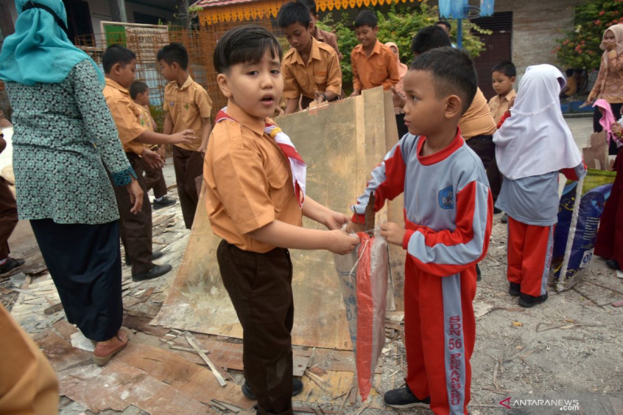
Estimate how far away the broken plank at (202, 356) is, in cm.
299.1
